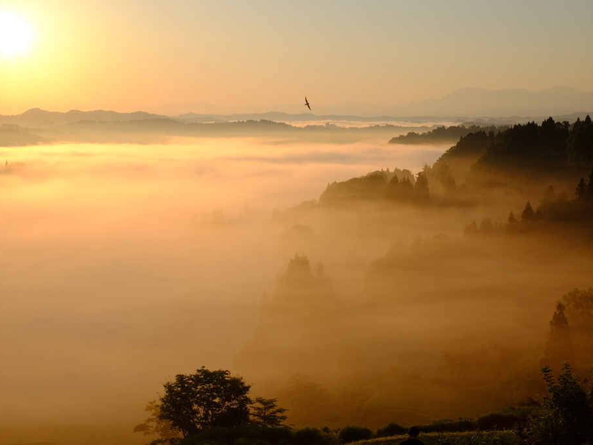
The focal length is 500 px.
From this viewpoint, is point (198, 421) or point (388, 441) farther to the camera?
point (198, 421)

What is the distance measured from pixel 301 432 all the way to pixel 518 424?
22.1m

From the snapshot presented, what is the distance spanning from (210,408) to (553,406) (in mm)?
44313

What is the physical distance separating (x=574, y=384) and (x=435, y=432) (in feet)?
53.4

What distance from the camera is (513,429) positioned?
44482mm

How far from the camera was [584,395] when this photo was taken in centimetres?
3419

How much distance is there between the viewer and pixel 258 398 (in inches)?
2740

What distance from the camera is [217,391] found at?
66.6 meters

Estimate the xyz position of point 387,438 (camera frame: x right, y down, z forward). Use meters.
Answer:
(8.71, 20.75, 47.47)

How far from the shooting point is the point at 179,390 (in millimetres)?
66659

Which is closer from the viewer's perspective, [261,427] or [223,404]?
[261,427]

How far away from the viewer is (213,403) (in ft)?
217

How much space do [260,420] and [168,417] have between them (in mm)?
12877

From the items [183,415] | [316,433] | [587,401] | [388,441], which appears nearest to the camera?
[587,401]

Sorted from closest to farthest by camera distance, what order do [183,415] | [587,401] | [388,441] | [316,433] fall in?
[587,401] → [388,441] → [316,433] → [183,415]

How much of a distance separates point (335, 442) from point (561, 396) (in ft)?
90.8

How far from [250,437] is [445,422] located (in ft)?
74.8

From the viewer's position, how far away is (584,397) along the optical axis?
111ft

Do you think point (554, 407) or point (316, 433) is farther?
point (316, 433)

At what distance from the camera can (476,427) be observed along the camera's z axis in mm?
57383

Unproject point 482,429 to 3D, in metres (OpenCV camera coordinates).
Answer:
(20.90, 23.40, 55.79)

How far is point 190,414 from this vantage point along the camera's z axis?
65.8m

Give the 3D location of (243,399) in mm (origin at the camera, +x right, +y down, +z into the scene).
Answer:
(-7262, 24095, 67146)
